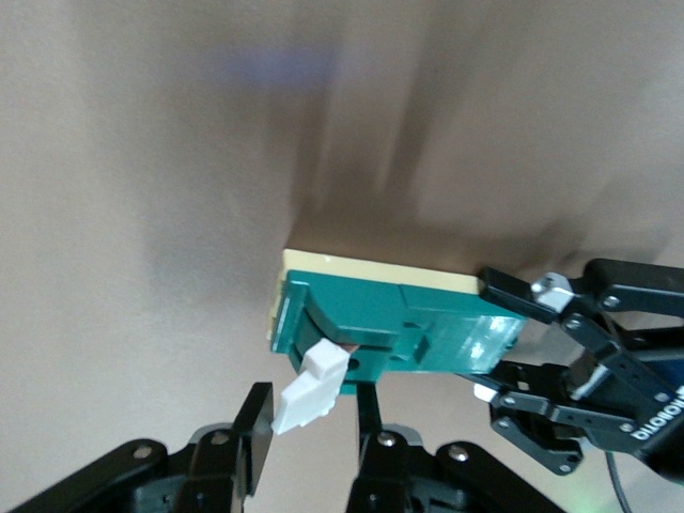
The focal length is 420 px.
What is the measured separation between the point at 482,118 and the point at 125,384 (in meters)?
0.218

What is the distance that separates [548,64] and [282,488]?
1.024ft

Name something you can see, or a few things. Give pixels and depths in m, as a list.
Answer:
- green block [395, 321]: 0.170 m

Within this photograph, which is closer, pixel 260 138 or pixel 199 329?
pixel 260 138

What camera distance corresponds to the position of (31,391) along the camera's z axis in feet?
0.690

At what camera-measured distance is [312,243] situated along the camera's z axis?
18.7 cm

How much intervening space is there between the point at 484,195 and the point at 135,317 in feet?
0.566

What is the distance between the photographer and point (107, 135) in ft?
0.484

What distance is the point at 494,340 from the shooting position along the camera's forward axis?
202mm

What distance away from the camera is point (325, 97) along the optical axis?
6.00 inches

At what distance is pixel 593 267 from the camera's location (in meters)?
0.194

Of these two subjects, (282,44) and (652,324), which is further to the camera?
(652,324)

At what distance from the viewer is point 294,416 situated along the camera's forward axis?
0.488ft

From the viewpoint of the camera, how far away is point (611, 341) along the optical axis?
0.190 metres

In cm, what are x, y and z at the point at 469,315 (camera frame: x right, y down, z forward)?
(5.7, 2.6, 18.8)

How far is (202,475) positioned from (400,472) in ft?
0.158

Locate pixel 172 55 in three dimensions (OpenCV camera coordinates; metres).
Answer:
(-0.057, -0.068, 0.137)

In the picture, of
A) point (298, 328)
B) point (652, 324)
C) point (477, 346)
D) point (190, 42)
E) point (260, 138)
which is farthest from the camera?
point (652, 324)
